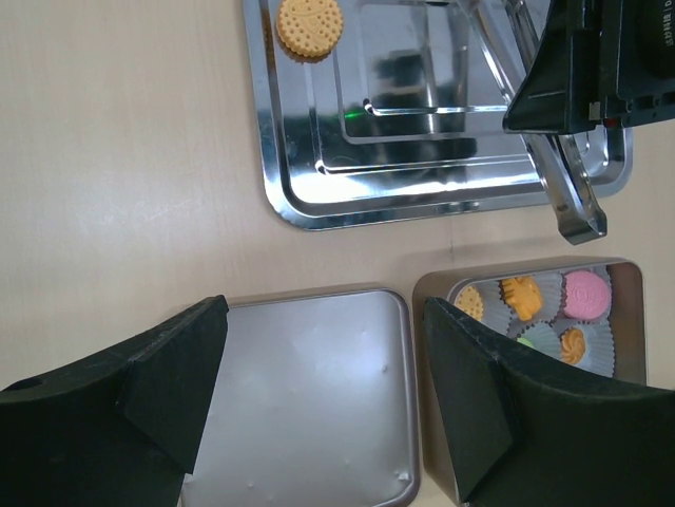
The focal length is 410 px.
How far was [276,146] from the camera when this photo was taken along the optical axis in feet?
0.973

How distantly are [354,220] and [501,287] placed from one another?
130 mm

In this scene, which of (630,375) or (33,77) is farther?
(630,375)

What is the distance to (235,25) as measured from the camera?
0.947 feet

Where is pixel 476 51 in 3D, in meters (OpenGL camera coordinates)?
(0.115, 0.176, -0.346)

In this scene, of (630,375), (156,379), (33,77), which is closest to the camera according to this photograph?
(156,379)

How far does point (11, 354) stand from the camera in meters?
0.257

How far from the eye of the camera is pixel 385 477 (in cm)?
33.7

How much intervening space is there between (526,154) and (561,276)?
0.110 meters

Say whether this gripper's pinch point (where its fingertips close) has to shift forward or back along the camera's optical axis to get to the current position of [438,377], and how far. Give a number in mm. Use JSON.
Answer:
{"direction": "back", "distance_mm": 21}

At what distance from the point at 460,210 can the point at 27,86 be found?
0.312 meters

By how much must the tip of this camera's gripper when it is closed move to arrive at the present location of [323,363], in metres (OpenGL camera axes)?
(-0.007, -0.064, -0.168)

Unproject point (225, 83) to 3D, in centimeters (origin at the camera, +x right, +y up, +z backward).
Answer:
(-8.1, 12.3, -28.8)

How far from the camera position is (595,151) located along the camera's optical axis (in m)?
0.385

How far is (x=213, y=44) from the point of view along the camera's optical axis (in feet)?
0.934

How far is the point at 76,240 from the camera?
26.5 cm

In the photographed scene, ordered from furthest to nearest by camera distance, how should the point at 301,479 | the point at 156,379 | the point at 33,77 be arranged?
the point at 301,479 → the point at 33,77 → the point at 156,379

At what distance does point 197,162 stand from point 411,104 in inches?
6.79

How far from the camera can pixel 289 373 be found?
0.310m

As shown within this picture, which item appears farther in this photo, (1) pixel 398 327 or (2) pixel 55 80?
(1) pixel 398 327

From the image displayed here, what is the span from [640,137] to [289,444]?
1.421ft

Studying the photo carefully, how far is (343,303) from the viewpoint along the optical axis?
1.048 ft

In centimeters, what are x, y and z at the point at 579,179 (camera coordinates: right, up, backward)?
(15.1, 5.1, -25.9)

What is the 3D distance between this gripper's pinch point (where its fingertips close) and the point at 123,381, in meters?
0.079

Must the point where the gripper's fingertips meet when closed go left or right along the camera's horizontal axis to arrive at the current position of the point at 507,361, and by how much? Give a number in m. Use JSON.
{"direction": "right", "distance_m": 0.041}

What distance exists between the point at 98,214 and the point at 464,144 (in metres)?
0.282

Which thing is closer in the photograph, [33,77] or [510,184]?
[33,77]
